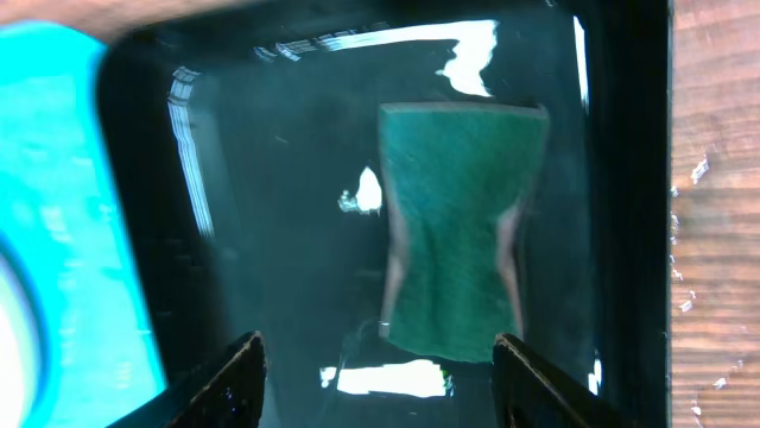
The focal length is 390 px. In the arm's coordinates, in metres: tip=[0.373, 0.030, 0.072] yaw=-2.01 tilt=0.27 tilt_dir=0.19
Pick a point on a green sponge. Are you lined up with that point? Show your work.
Green sponge: at (460, 148)
Spot straight below the gripper: (401, 270)
Error right in the image: about 0.021 m
Error up in the image: about 0.047 m
Image right, in the arm's axes = (cos(yaw), sin(yaw)) = (cos(-2.01), sin(-2.01)) = (-0.425, -0.905)
Image up, in the arm's axes = (-sin(yaw), cos(yaw)) = (0.905, -0.425)
Move = error right * image right + error up * image up = 0.021 * (-0.425, -0.905) + 0.047 * (0.905, -0.425) = (0.034, -0.039) m
Goal = tip + move = (0.373, 0.030) + (0.034, -0.039) = (0.407, -0.009) m
Length of the move = sqrt(0.034^2 + (-0.039)^2) = 0.052 m
Lined up (within 0.02 m)? 0.052 >= 0.02, so no
